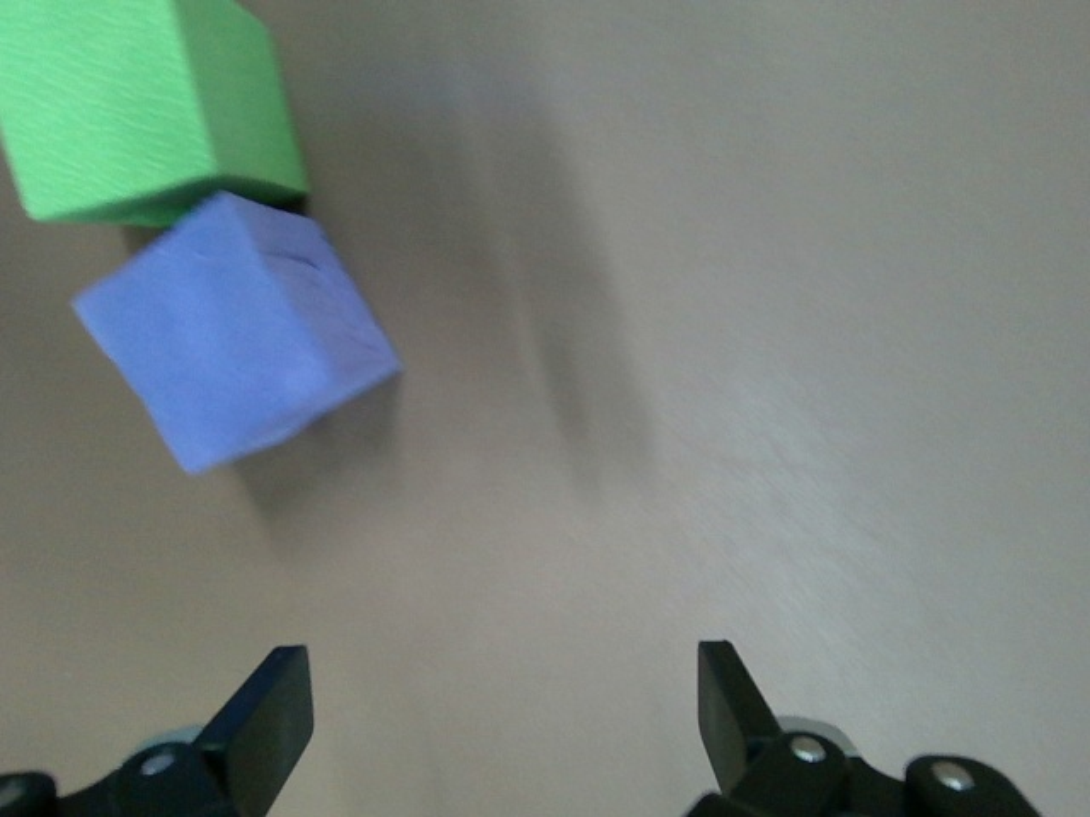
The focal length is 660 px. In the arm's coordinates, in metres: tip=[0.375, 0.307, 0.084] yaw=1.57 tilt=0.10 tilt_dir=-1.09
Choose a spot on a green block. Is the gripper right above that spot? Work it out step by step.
Green block: pixel (142, 106)
Where the gripper would land: (539, 530)
Gap right in the picture: about -0.103 m
Gap up in the picture: about 0.141 m
Picture right, in the arm's axes = (cos(yaw), sin(yaw)) = (cos(1.57), sin(1.57)) = (0.001, 1.000)
Picture up, in the arm's axes = (-sin(yaw), cos(yaw)) = (-1.000, 0.001)
Move = gap right * picture right + gap up * picture up = -0.103 * (0.001, 1.000) + 0.141 * (-1.000, 0.001) = (-0.141, -0.103) m
New position = tip + move = (0.375, 0.307) + (-0.141, -0.103) = (0.234, 0.204) m
Length of the move = sqrt((-0.141)^2 + (-0.103)^2) = 0.175 m
Lined up (within 0.02 m)? 0.175 >= 0.02, so no
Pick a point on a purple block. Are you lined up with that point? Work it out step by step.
Purple block: pixel (235, 324)
Where the gripper would land: (539, 530)
Gap right in the picture: about -0.082 m
Gap up in the picture: about 0.080 m
Picture right, in the arm's axes = (cos(yaw), sin(yaw)) = (cos(1.57), sin(1.57)) = (0.001, 1.000)
Picture up, in the arm's axes = (-sin(yaw), cos(yaw)) = (-1.000, 0.001)
Move = gap right * picture right + gap up * picture up = -0.082 * (0.001, 1.000) + 0.080 * (-1.000, 0.001) = (-0.080, -0.082) m
New position = tip + move = (0.375, 0.307) + (-0.080, -0.082) = (0.295, 0.225) m
Length of the move = sqrt((-0.080)^2 + (-0.082)^2) = 0.115 m
Lined up (within 0.02 m)? 0.115 >= 0.02, so no
